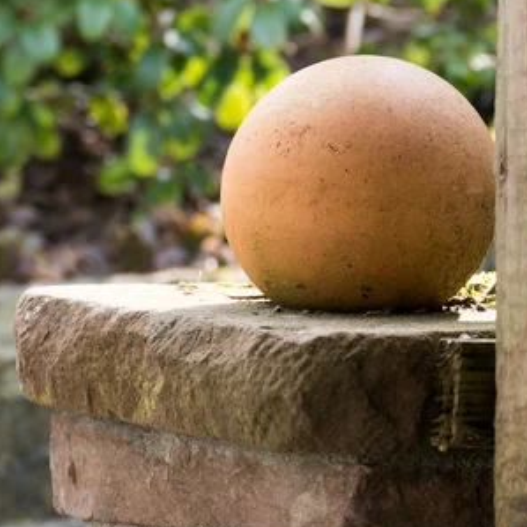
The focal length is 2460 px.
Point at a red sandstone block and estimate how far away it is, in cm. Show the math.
Pixel: (267, 492)
Edge pixels: (51, 467), (492, 524)
Size in the image = √((492 - 51)² + (524 - 467)²) = 445 px
True size ≈ 29.3 cm
Depth = focal length · true size / size in the image = 2460 · 29.3 / 445 = 162.0 cm
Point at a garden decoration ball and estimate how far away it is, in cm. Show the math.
Pixel: (360, 189)
Edge pixels: (222, 207), (490, 168)
Size in the image = √((490 - 222)² + (207 - 168)²) = 271 px
True size ≈ 18.3 cm
Depth = focal length · true size / size in the image = 2460 · 18.3 / 271 = 166.1 cm
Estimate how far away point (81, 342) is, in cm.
173.1
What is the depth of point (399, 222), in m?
1.645
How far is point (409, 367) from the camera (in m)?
1.549
